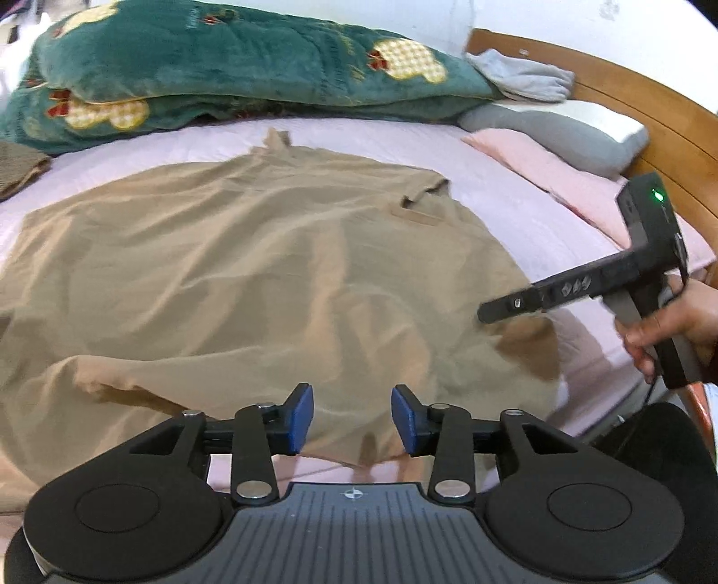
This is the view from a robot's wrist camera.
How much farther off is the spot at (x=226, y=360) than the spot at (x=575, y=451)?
About 13.5 centimetres
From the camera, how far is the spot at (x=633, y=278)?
About 17.0 centimetres
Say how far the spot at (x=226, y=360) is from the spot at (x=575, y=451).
About 19.5 centimetres
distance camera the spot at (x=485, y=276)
About 30.0 centimetres
